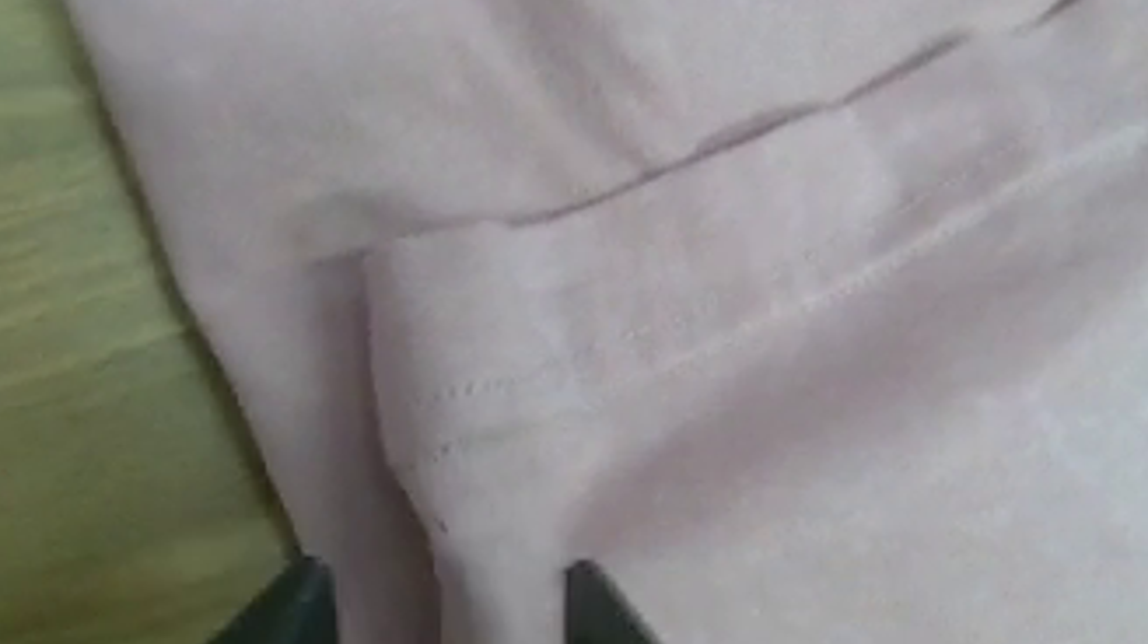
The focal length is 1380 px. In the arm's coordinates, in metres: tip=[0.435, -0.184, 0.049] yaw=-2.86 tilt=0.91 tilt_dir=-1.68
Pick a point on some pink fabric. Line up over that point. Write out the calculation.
Pink fabric: at (712, 159)
Going straight down, the gripper lands at: (326, 550)
Gap right in the picture: about 0.055 m
Gap up in the picture: about 0.055 m
Picture right, in the arm's axes = (cos(yaw), sin(yaw)) = (cos(-2.86), sin(-2.86)) = (-0.961, -0.278)
Picture up, in the arm's axes = (-sin(yaw), cos(yaw)) = (0.278, -0.961)
Move = gap right * picture right + gap up * picture up = 0.055 * (-0.961, -0.278) + 0.055 * (0.278, -0.961) = (-0.038, -0.068) m
Goal = tip + move = (0.435, -0.184) + (-0.038, -0.068) = (0.397, -0.252) m
Distance to move = sqrt((-0.038)^2 + (-0.068)^2) = 0.078 m
Lined up before the move (within 0.02 m)? 0.078 >= 0.02, so no
